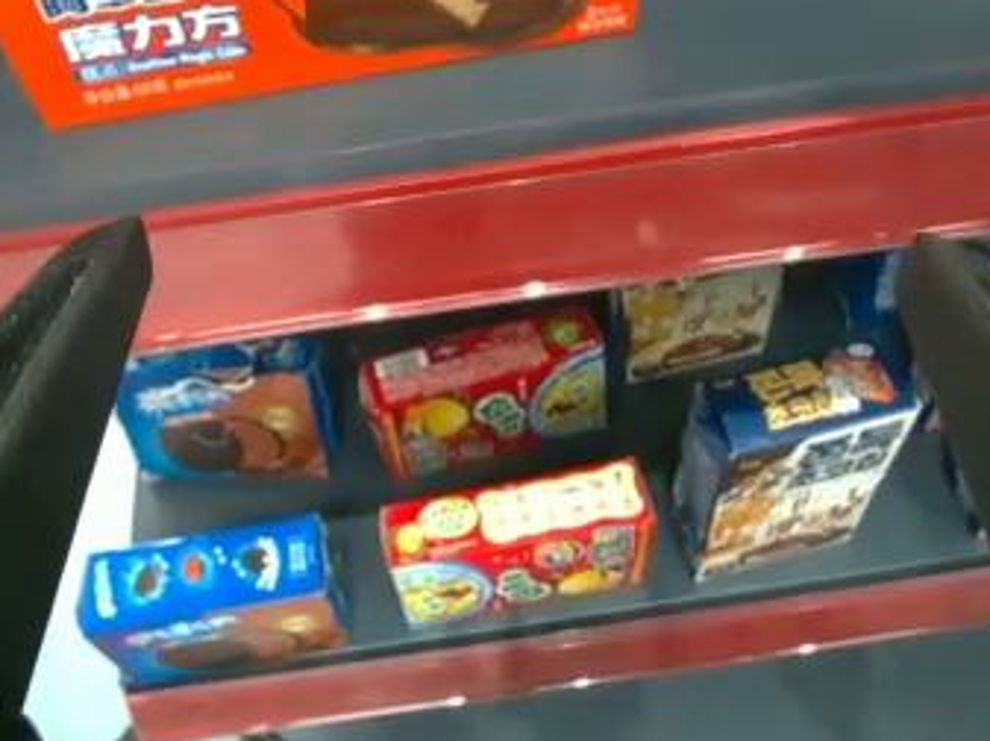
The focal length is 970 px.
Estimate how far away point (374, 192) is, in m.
0.208
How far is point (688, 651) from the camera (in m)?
0.544
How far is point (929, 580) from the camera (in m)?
0.534
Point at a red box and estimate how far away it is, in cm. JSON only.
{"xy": [495, 389], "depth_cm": 54.3}
